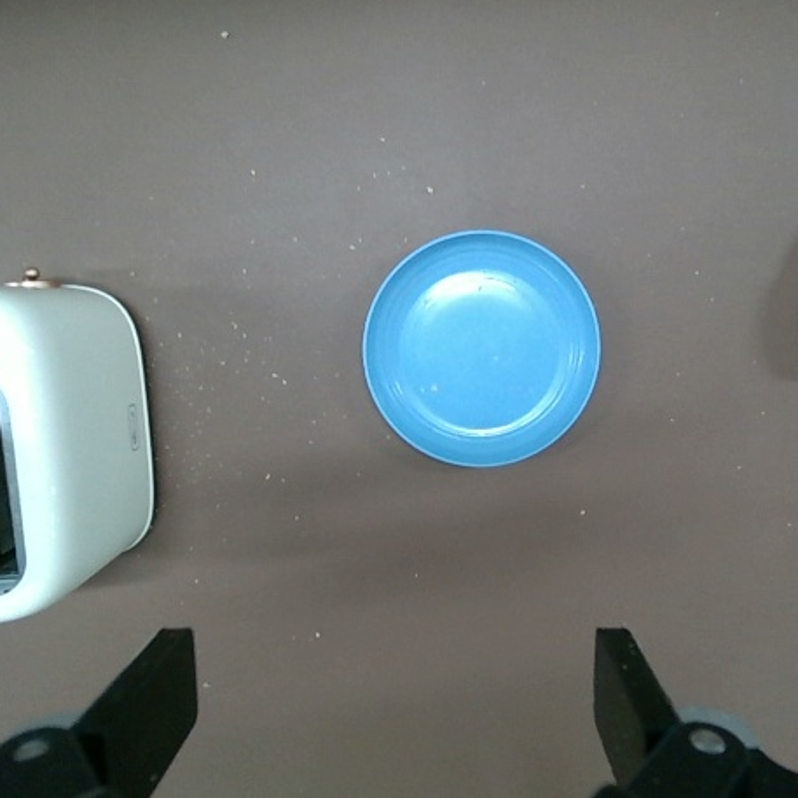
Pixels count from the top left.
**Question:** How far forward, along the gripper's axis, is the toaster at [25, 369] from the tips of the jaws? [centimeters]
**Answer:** 26.5 centimeters

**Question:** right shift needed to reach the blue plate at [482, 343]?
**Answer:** Yep

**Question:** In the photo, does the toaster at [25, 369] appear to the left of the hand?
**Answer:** Yep

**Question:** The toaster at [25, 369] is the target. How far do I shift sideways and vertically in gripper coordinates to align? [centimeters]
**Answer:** Left: 25.2 centimeters, up: 5.0 centimeters

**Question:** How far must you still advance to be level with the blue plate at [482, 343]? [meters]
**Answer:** 0.425 meters

